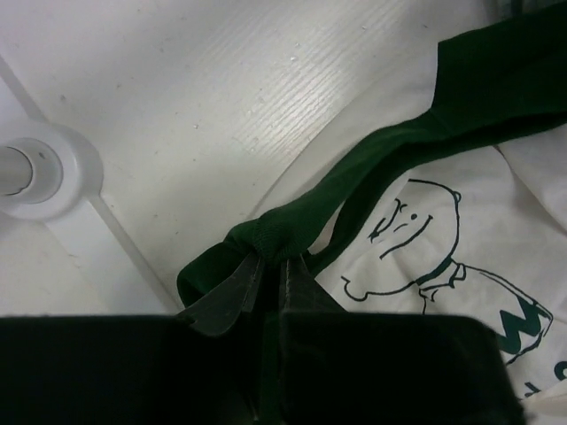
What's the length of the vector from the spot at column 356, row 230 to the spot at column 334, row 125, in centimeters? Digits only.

7.4

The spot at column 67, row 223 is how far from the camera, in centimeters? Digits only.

19.8

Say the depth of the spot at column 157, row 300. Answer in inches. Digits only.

8.4

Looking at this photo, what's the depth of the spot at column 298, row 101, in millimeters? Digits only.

221

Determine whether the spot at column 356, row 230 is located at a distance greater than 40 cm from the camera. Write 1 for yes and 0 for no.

0

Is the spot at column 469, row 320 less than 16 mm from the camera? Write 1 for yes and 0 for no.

0

